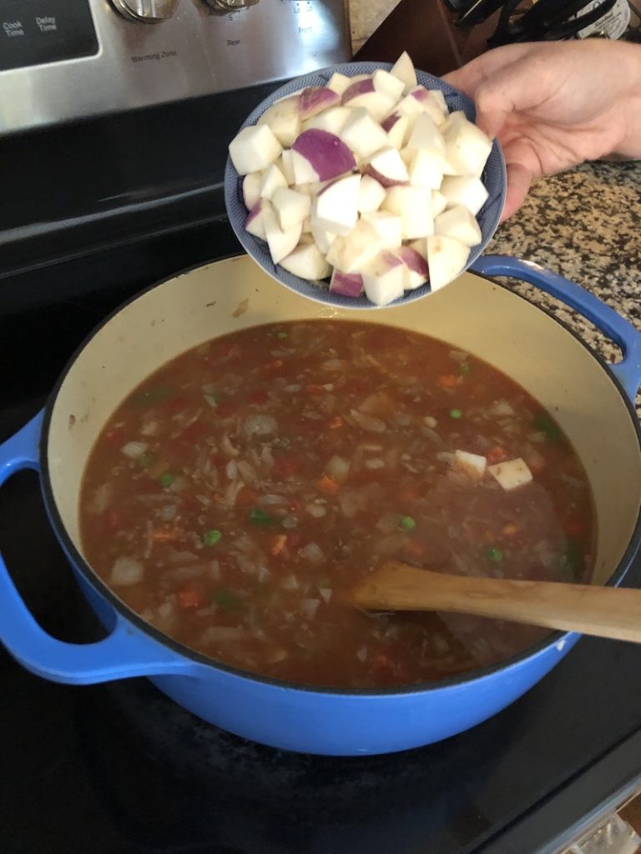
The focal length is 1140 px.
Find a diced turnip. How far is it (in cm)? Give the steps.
Pixel: (320, 156)
Opposite edges: (292, 156), (353, 157)
Span in pixels = sqrt((353 - 292)^2 + (157 - 156)^2) = 61 px
True span: about 3.3 cm
Depth = focal length * true span / span in pixels = 1140 * 3.3 / 61 = 61.7 cm
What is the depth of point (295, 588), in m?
0.64
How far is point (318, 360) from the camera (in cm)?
78.3
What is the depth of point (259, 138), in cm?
62.9
